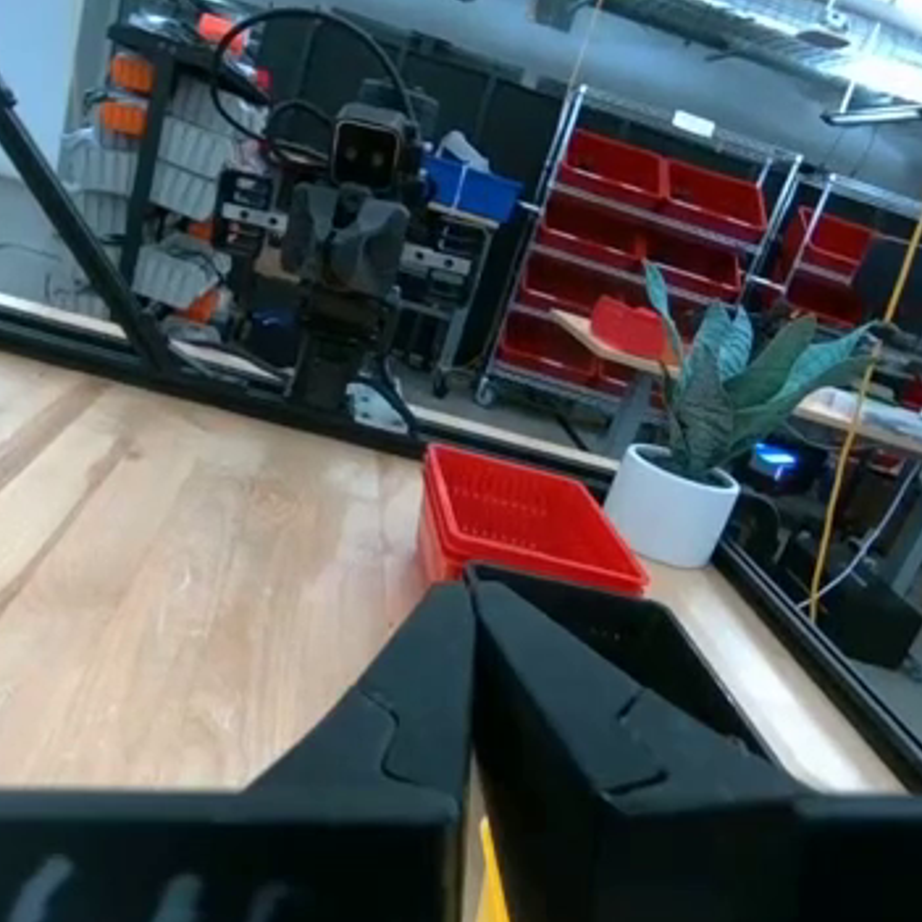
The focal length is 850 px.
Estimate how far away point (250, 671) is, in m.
0.397
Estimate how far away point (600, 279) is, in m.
3.963
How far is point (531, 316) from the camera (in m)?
3.908
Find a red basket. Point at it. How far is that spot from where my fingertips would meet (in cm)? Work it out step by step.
Where the fingertips would meet: pixel (462, 616), depth ≈ 10.9 cm
Red basket: pixel (608, 166), depth ≈ 383.3 cm
Ahead = object depth - fingertip depth = 383.3 - 10.9 = 372.4 cm
Right of the fingertips ≈ 102.1 cm
Down from the fingertips ≈ -139.6 cm
Total distance = √(ahead² + right² + down²) = √(372.4² + 102.1² + (-139.6)²) = 410.6 cm
